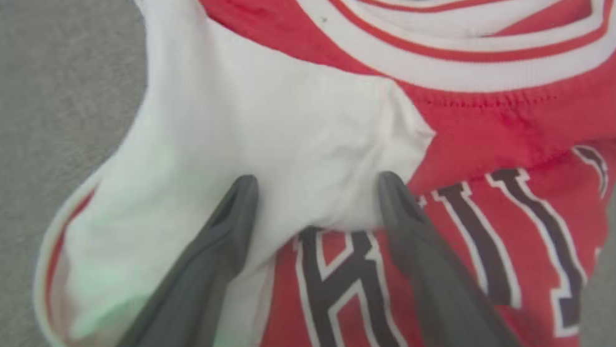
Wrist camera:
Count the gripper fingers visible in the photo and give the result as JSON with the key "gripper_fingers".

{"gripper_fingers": 2}

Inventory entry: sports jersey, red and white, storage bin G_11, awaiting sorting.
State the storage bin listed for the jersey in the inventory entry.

Bin G_11

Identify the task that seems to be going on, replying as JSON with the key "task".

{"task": "handling or folding a garment"}

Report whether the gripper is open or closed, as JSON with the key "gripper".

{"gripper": "open"}

What's the depth of the spot near (247, 113) in this frame (cm)?

Approx. 11.2 centimetres

Pixel (6, 202): less than 20 centimetres from camera? Yes or no?

Yes

